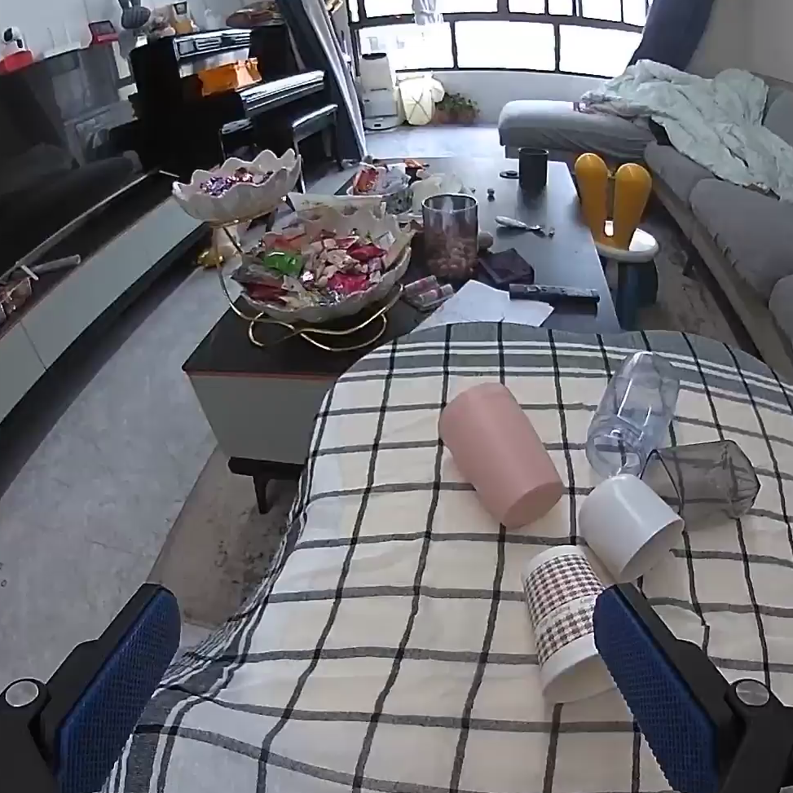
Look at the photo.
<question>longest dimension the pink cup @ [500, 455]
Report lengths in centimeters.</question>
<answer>Approx. 12.3 centimeters</answer>
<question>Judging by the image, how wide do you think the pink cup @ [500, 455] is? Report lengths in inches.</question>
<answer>Approx. 2.7 inches</answer>
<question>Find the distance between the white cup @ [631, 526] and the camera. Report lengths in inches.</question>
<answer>Approx. 12.8 inches</answer>
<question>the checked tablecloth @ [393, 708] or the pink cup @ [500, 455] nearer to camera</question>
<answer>The checked tablecloth</answer>
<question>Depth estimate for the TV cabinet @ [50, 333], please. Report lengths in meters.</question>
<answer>Approx. 1.299 meters</answer>
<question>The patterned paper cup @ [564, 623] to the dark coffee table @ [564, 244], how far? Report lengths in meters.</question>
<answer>Approx. 0.924 meters</answer>
